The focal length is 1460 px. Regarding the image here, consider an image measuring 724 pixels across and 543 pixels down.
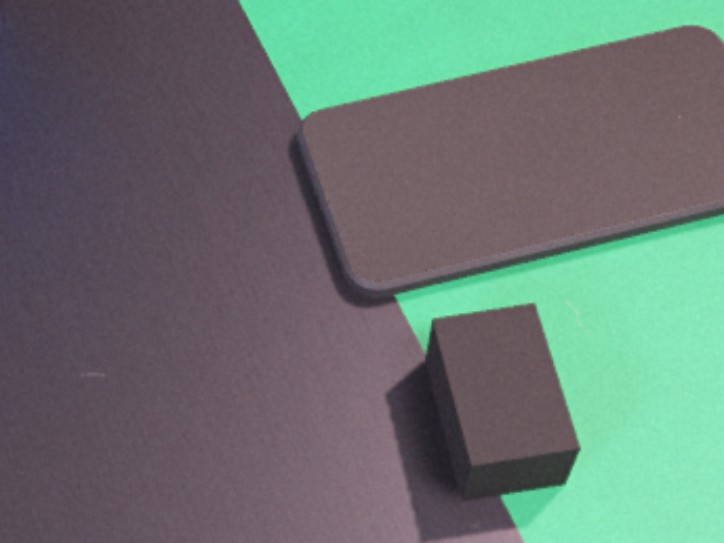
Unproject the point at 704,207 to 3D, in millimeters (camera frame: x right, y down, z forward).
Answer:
(106, -20, 470)

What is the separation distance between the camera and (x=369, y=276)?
1.479 feet

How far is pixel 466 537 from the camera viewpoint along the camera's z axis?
0.418 meters

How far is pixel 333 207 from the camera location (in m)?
0.463

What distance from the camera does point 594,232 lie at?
0.463 m

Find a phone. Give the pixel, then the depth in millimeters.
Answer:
(539, 158), 476 millimeters

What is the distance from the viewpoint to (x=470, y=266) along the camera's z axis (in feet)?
1.496

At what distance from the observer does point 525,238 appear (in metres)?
0.461

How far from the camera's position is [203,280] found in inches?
17.99

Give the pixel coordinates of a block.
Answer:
(499,403)

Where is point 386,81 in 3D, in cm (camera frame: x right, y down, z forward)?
(0.8, -6.5, 50.1)

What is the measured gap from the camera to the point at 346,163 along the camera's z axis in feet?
1.550
